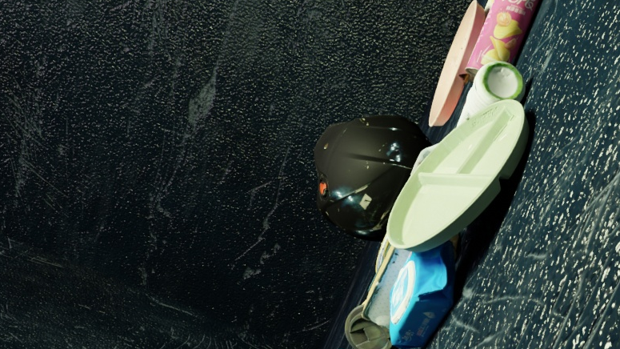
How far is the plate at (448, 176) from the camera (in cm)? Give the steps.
Edges: (389, 241), (525, 113)
Physical size ≈ 22.7 cm
Size in the image = √((525 − 389)² + (241 − 113)²) = 187 px
Focal length ≈ 730 px
Distance from the camera = focal length × physical size / size in the image = 730 × 22.7 / 187 = 88.6 cm
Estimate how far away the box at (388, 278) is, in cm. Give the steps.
Edges: (457, 235), (373, 322)
Physical size ≈ 16.7 cm
Size in the image = √((457 − 373)² + (322 − 235)²) = 121 px
Distance from the camera = focal length × physical size / size in the image = 730 × 16.7 / 121 = 100.8 cm
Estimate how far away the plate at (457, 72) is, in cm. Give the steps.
Edges: (478, 2), (436, 126)
Physical size ≈ 23.2 cm
Size in the image = √((478 − 436)² + (126 − 2)²) = 131 px
Distance from the camera = focal length × physical size / size in the image = 730 × 23.2 / 131 = 129.3 cm
